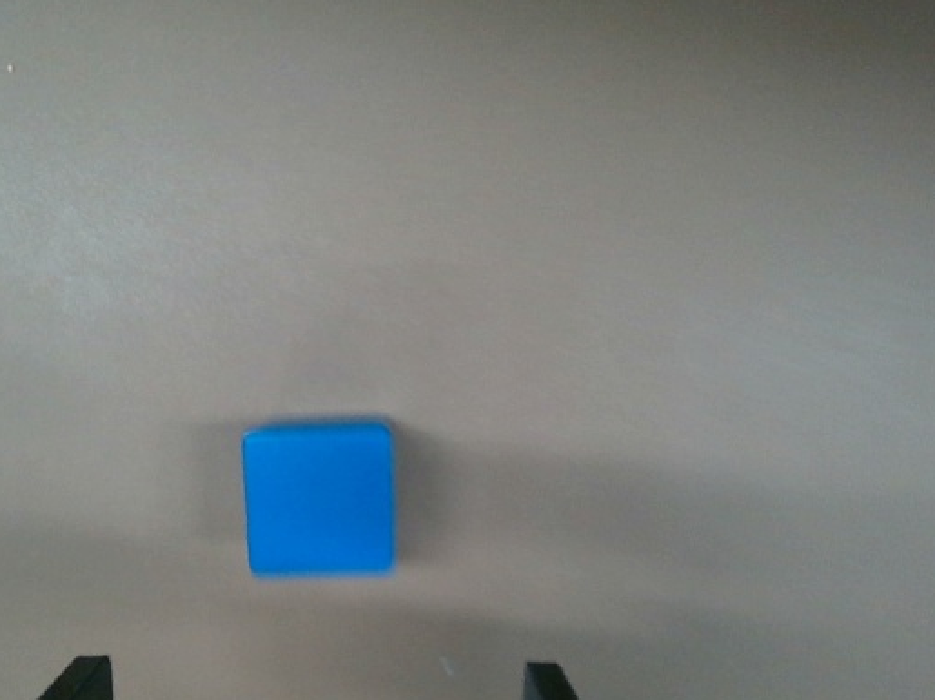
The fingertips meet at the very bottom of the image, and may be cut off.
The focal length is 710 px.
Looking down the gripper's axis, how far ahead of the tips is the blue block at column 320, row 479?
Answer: around 6.9 cm
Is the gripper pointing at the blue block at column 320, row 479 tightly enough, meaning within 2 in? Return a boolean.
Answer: true
